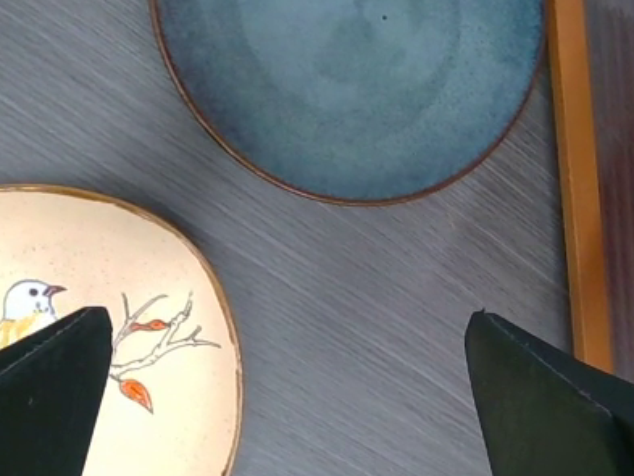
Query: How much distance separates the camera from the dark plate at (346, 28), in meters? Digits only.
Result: 0.335
